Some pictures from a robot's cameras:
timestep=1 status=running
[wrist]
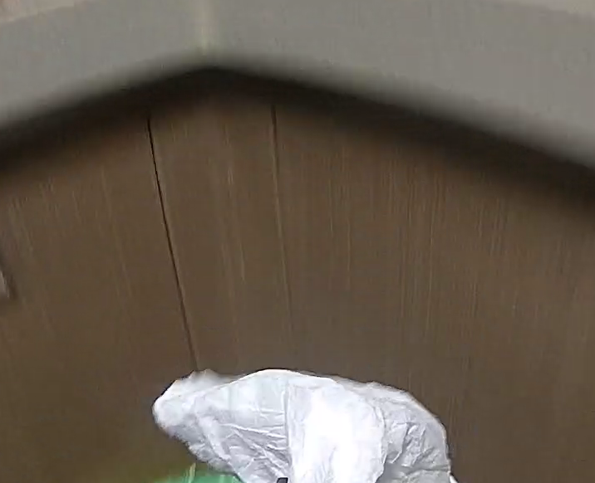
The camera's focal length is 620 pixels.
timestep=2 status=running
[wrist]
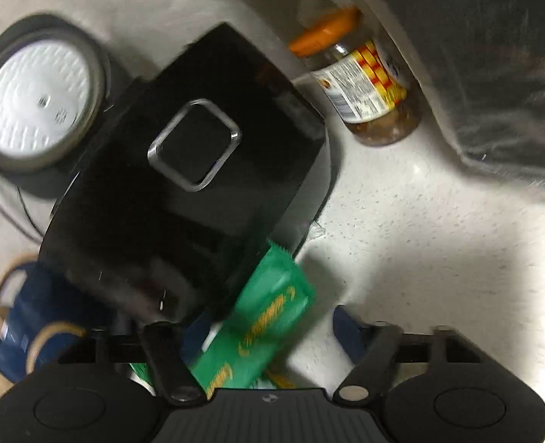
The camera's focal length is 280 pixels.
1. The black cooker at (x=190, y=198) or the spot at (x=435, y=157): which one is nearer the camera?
the black cooker at (x=190, y=198)
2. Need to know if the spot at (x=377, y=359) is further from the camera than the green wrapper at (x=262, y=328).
no
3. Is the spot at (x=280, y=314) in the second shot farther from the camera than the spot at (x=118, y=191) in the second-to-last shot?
no
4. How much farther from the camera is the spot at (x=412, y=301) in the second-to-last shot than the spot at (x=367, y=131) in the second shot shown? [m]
0.103 m
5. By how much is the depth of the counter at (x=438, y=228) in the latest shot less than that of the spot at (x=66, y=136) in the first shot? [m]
0.167 m
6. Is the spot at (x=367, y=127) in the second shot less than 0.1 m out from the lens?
no
